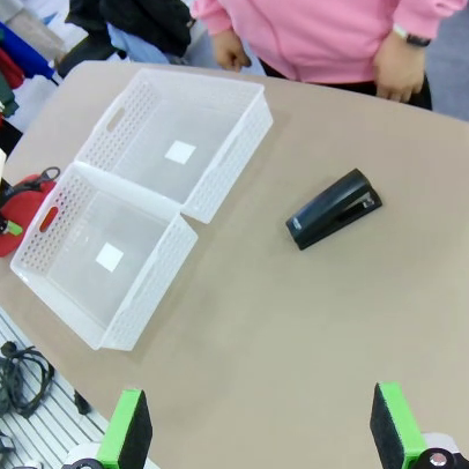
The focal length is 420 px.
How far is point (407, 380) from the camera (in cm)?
42.6
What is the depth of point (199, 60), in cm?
225.9
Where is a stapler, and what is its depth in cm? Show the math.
Location: (335, 207)
Edges: (290, 233), (371, 185)
Span in pixels = sqrt((371 - 290)**2 + (233 - 185)**2) = 94 px
Real span ~ 11.1 cm
Depth = focal length * real span / span in pixels = 420 * 11.1 / 94 = 49.6 cm
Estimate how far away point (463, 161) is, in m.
0.478
